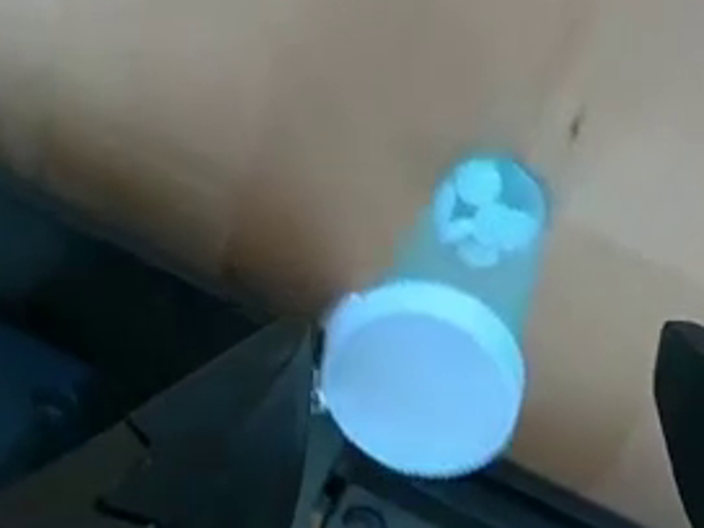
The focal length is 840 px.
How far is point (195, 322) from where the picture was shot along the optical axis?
0.539 ft

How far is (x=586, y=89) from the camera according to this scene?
0.145m

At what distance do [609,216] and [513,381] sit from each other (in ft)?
0.192

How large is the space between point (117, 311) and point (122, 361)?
0.035 feet

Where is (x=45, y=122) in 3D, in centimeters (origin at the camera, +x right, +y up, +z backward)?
(-6.6, 3.1, -18.4)

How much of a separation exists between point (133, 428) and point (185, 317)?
93 millimetres

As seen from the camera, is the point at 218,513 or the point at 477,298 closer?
the point at 218,513

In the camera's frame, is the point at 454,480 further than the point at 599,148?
Yes

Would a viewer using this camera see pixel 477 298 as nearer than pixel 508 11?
Yes

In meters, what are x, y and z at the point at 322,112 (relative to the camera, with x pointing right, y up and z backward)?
(-0.006, 0.030, -0.163)

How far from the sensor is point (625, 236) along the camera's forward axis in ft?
0.510

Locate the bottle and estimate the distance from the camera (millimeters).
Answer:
(446, 337), 109 millimeters

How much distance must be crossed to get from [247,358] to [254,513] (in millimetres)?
15

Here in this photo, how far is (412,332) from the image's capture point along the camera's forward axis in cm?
11.1

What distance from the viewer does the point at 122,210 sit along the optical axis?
0.621ft

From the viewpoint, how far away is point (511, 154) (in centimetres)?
15.5

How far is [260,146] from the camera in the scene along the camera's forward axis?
0.560 feet

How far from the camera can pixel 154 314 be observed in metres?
0.166
